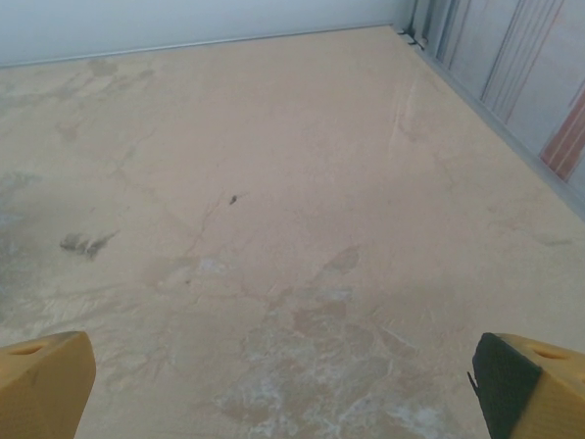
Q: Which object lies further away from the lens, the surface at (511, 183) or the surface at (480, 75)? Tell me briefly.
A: The farther one is the surface at (480, 75).
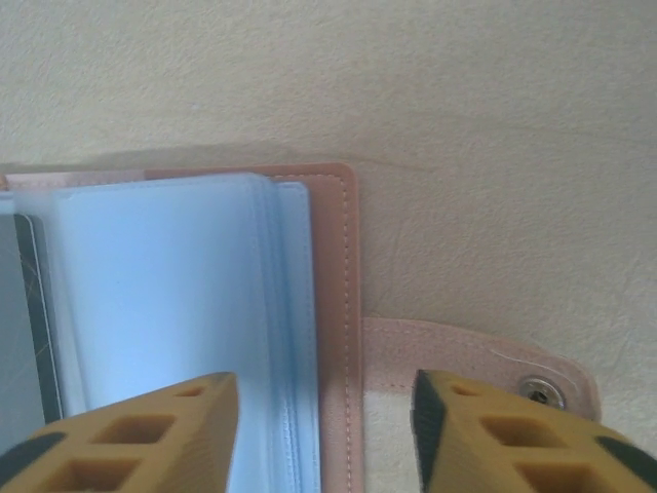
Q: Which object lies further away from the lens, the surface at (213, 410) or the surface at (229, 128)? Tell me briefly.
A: The farther one is the surface at (229, 128).
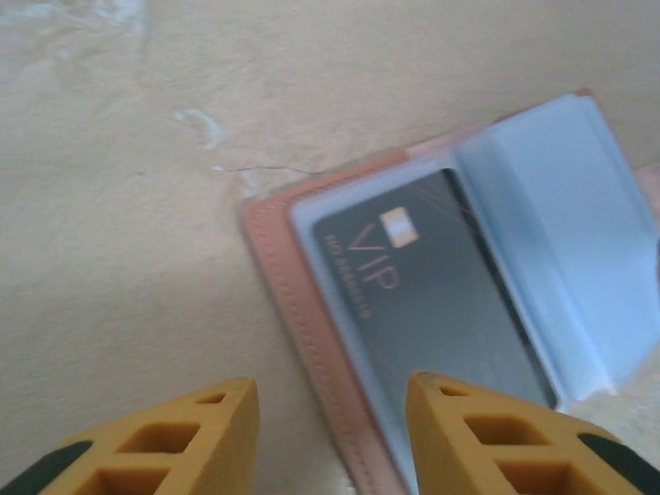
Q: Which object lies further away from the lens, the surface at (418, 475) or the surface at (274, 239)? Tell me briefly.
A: The farther one is the surface at (274, 239).
